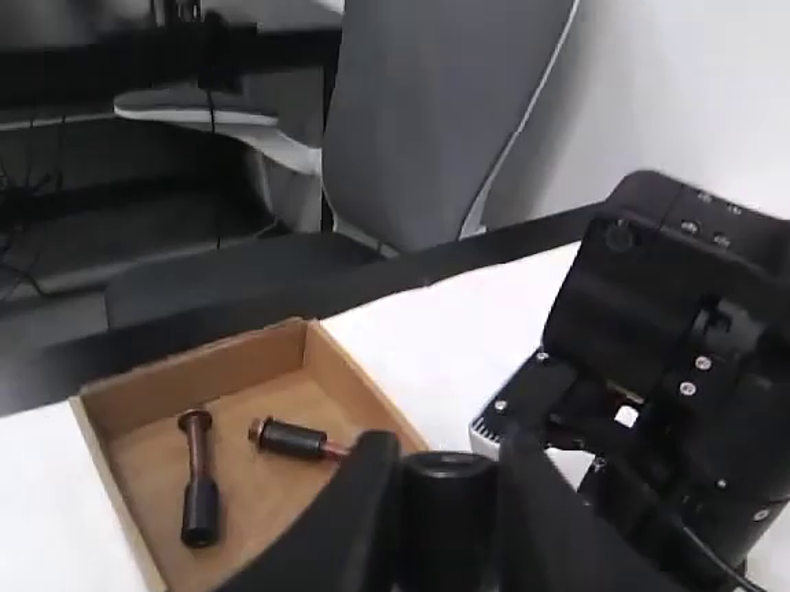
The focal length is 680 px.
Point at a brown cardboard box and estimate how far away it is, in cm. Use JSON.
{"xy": [285, 371], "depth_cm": 47.9}
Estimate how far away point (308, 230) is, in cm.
175.1
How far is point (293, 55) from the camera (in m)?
1.255
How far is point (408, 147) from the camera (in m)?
0.995
